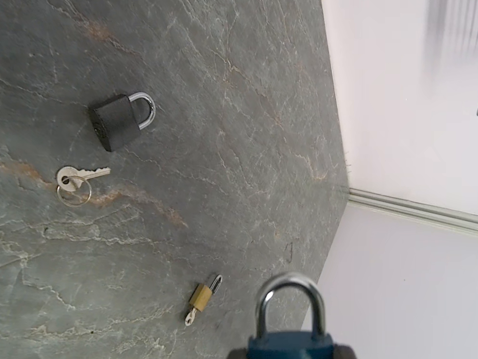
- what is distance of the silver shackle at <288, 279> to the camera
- approx. 9.6 cm
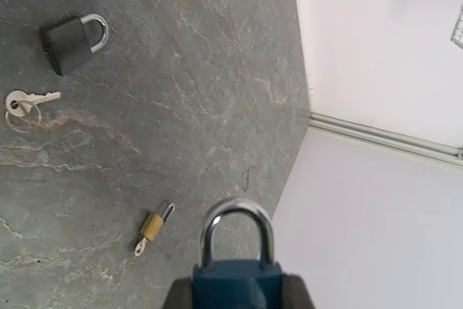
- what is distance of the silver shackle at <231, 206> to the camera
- approx. 9.7 cm
